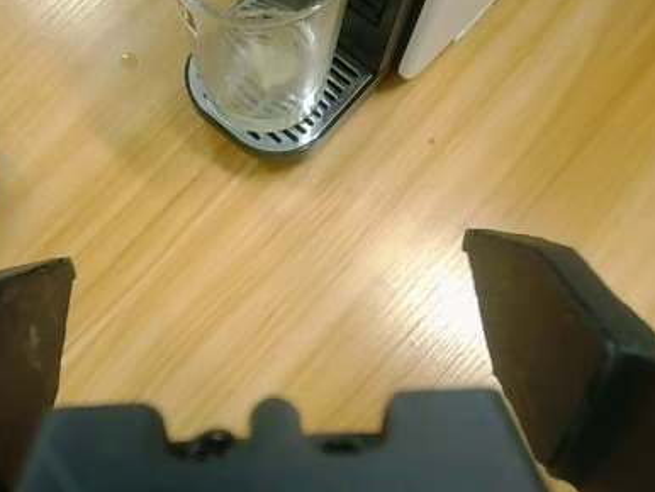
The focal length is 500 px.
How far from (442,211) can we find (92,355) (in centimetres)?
20.3

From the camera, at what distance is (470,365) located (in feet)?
0.876

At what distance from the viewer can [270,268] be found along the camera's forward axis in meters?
0.269

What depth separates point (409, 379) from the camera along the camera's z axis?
262mm

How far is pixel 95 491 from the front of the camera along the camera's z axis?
4.5 cm

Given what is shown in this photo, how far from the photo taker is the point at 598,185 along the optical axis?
30.3 centimetres

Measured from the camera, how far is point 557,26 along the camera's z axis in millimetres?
329

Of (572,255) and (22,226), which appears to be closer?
(572,255)

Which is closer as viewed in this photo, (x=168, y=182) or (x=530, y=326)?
(x=530, y=326)

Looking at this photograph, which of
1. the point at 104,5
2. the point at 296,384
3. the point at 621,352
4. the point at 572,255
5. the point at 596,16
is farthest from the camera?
the point at 596,16

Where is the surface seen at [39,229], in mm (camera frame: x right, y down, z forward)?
(-156, -9, 260)

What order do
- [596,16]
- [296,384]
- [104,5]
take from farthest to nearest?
[596,16] → [104,5] → [296,384]

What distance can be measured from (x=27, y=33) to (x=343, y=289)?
237mm

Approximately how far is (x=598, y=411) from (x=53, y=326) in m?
0.103

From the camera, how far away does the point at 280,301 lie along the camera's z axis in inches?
10.43

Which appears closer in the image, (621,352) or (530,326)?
(621,352)

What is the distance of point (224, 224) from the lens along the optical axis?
0.273 metres

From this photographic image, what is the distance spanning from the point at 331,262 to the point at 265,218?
0.044m

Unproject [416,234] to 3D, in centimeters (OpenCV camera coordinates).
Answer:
(4.8, -0.6, 28.3)

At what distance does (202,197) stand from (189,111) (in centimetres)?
5.2

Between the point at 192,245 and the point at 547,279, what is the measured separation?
207 millimetres

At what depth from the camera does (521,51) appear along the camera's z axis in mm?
322

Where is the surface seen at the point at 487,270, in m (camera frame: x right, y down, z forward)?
(0.035, 0.006, 0.114)
